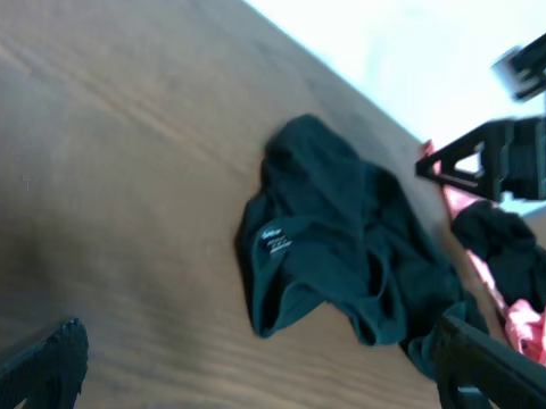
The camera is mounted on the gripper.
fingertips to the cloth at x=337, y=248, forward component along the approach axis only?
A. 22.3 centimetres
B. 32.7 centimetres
A. 22.3 centimetres
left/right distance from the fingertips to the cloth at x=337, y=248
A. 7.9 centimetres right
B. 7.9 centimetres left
A. 7.9 centimetres right
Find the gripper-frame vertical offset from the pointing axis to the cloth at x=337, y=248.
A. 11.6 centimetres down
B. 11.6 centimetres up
A. 11.6 centimetres down
